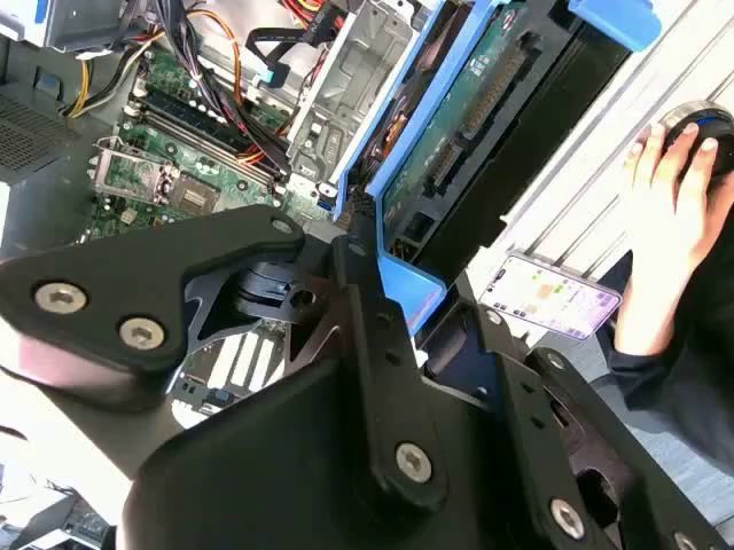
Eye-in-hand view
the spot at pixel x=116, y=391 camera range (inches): 2.4
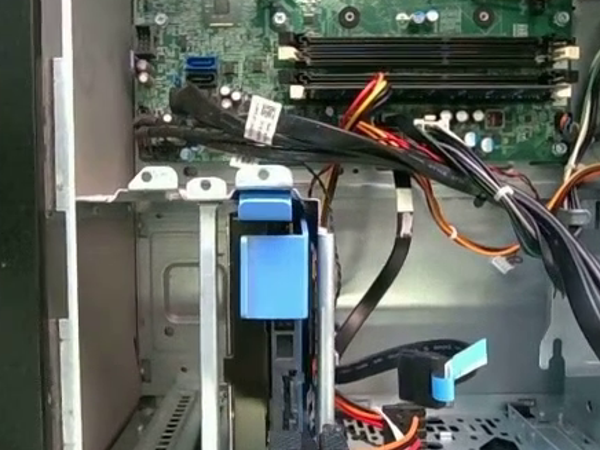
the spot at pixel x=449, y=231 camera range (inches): 12.1
